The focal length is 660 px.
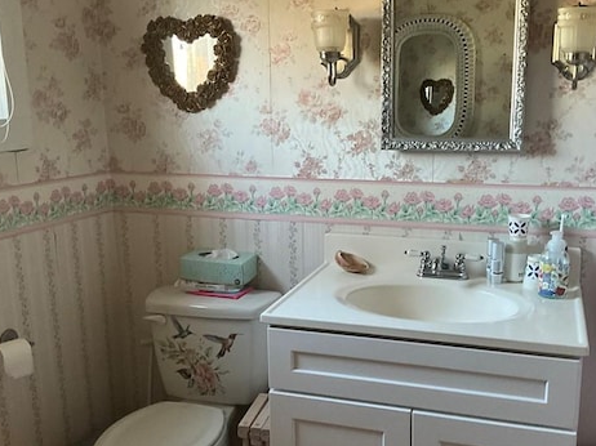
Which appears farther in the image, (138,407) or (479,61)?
(138,407)

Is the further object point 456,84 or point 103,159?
point 103,159

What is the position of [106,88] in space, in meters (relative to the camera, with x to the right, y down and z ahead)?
(-0.62, -0.44, 2.21)

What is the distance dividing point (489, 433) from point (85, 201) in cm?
142

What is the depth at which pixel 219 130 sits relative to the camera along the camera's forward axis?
210 centimetres

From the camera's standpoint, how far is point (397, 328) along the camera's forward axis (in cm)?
145

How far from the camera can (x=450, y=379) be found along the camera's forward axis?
1436 mm

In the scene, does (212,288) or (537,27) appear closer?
(537,27)

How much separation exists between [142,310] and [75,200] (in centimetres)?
45

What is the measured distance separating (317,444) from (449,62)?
1.06 metres

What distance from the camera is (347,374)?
152 cm

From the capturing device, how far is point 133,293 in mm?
2311

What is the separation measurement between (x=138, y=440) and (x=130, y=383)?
0.55 meters

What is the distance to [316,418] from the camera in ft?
5.10

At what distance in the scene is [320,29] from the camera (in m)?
1.78

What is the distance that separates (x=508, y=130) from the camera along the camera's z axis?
178 cm

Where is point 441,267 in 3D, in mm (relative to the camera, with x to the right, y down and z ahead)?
(402, 124, 1837)

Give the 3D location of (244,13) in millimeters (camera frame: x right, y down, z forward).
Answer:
(-158, -624, 2009)

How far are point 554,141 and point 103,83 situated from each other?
1.41 m

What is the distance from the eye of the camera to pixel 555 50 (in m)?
1.66

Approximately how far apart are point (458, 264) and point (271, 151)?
67 centimetres
